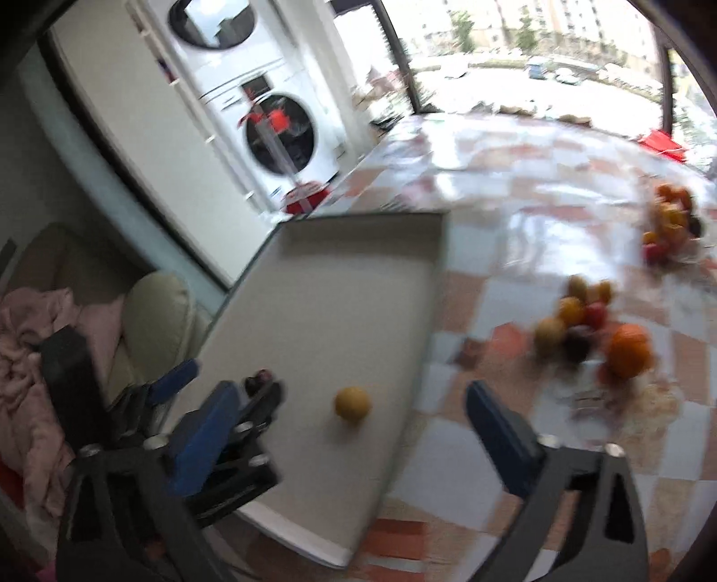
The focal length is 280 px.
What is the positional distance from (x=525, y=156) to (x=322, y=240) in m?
0.322

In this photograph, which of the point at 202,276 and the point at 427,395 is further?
the point at 202,276

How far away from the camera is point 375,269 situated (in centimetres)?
26.1

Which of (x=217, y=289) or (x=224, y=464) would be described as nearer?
(x=224, y=464)

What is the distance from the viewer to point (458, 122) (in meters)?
0.430

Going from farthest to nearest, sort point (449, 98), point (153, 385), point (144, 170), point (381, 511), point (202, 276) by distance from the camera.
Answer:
point (449, 98)
point (202, 276)
point (144, 170)
point (153, 385)
point (381, 511)

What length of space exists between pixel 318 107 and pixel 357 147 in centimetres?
43.3

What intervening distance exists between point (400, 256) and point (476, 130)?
0.353 meters

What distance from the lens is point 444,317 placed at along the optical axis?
209 millimetres

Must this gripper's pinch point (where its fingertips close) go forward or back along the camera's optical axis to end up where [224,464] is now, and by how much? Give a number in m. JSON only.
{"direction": "back", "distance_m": 0.023}

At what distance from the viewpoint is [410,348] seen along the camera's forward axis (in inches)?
7.93

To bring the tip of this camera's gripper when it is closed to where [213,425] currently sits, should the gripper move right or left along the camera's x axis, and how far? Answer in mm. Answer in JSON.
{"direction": "left", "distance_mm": 52}

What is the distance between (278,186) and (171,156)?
0.734 metres

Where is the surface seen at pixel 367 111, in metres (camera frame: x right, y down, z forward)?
(0.101, -1.233, 1.428)

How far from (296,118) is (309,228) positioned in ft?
4.526

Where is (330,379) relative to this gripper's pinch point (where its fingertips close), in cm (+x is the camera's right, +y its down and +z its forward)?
(-1.7, 2.0, 7.7)

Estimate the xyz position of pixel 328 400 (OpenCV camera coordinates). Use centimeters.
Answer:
(-1.7, 7.0, 19.6)

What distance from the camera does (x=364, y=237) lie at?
0.290 m

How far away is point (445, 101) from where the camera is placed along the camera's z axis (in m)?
1.385

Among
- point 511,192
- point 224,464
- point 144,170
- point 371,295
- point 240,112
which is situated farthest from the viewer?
point 240,112

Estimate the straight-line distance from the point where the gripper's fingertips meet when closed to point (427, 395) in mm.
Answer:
75

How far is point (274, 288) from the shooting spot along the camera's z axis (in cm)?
29.5

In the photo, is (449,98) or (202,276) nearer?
(202,276)

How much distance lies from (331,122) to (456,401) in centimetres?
187.9

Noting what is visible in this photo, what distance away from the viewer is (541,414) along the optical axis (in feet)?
0.455

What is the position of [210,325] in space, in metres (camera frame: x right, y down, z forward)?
(-0.142, 0.020, 0.252)

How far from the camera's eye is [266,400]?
0.153m
